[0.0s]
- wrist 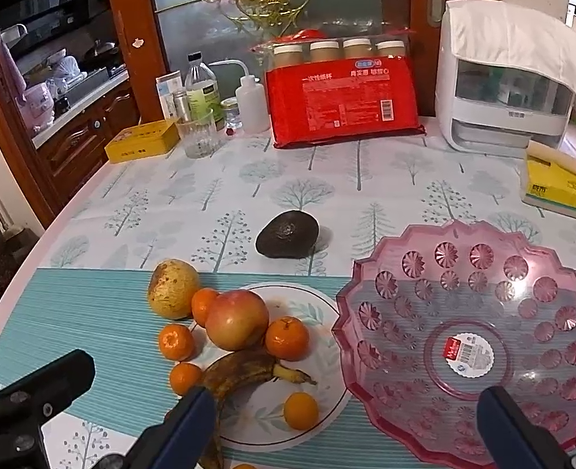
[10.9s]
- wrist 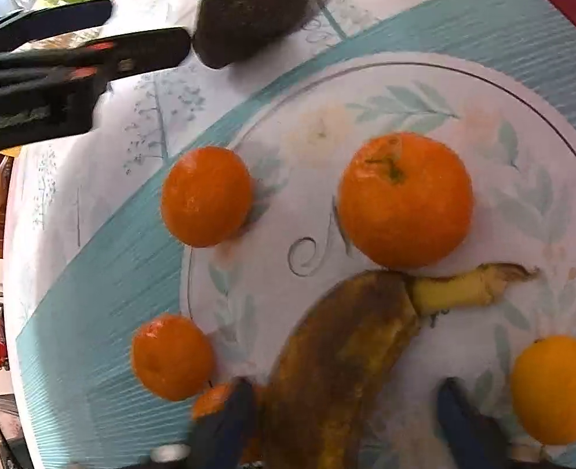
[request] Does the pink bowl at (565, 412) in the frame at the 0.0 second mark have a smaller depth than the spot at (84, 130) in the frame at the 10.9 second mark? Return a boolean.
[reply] false
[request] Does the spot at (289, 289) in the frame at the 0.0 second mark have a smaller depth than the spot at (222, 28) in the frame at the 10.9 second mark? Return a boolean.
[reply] false
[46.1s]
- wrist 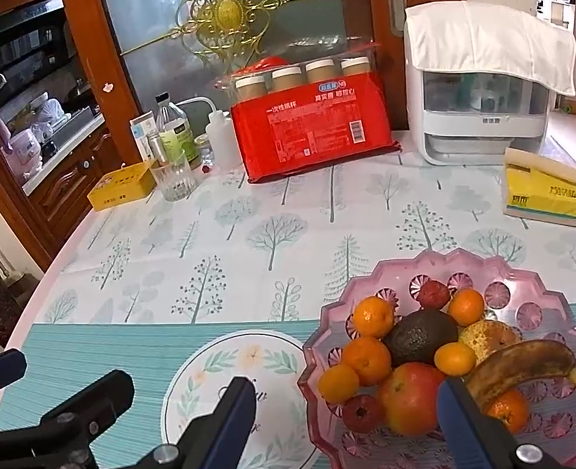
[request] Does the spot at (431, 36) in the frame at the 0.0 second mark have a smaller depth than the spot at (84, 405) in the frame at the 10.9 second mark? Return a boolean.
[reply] false
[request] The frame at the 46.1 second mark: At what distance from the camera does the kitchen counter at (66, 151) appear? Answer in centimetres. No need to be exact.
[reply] 150cm
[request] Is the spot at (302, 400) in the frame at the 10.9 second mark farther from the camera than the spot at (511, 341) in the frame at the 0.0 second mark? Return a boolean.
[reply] false
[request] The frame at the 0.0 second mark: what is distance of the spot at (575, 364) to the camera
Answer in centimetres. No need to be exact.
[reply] 24cm
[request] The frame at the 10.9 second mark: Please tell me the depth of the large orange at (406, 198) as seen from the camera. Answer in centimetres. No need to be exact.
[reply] 10cm
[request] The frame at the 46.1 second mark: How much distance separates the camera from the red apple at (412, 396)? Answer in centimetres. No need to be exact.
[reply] 26cm
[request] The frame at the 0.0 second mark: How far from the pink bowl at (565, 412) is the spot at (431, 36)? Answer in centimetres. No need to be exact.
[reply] 73cm
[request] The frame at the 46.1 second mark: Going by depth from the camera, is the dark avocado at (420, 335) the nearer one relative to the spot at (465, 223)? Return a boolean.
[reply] true
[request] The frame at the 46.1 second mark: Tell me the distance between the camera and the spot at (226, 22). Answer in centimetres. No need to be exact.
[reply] 68cm
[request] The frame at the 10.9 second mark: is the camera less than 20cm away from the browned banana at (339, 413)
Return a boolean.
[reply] true
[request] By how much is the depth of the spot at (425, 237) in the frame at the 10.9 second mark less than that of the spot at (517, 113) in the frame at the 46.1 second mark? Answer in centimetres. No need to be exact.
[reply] 40cm
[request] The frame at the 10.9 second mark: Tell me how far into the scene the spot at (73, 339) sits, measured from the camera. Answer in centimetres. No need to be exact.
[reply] 26cm
